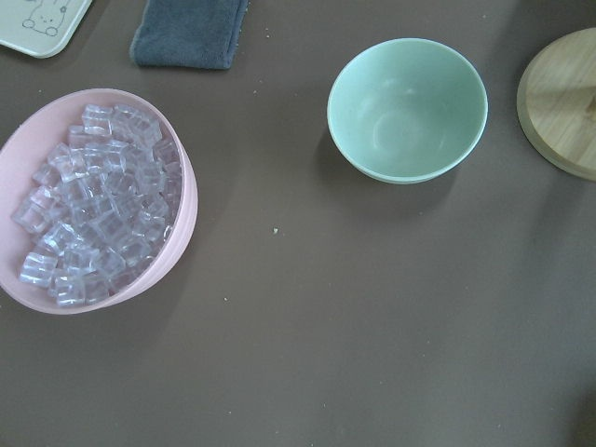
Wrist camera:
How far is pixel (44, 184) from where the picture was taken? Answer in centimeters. Roughly 42.4 centimeters.
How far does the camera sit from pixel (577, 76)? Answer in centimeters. Roughly 39.7 centimeters.
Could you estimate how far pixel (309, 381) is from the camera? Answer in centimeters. Roughly 38.9 centimeters.
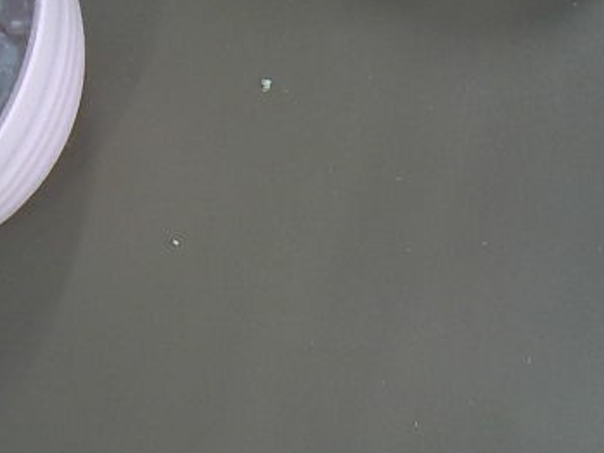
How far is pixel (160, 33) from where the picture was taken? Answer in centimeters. Roughly 38.9 centimeters.
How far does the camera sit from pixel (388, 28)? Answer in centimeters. Roughly 36.5 centimeters.
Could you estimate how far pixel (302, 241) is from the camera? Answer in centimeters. Roughly 35.3 centimeters.
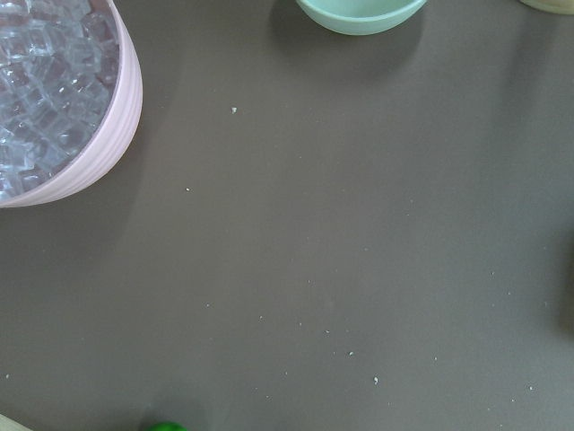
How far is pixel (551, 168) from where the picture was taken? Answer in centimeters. Roughly 33.1 centimeters.
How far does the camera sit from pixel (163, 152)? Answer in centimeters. Roughly 37.7 centimeters.
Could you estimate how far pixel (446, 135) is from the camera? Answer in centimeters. Roughly 34.5 centimeters.
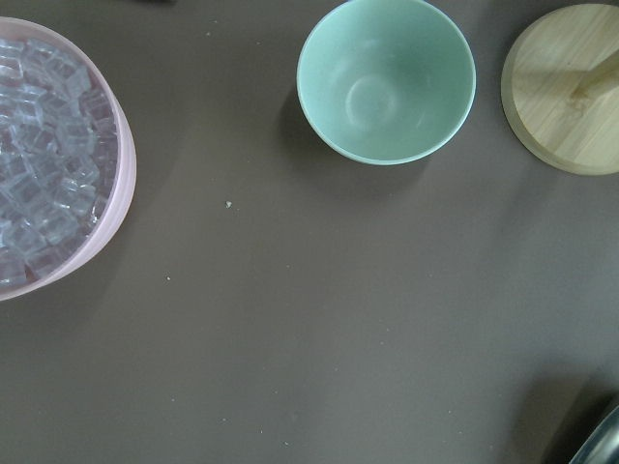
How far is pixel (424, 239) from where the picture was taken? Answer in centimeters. Roughly 38.3 centimeters.
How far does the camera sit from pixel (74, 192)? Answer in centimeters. Roughly 34.3 centimeters.
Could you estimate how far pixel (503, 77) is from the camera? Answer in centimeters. Roughly 39.1 centimeters.
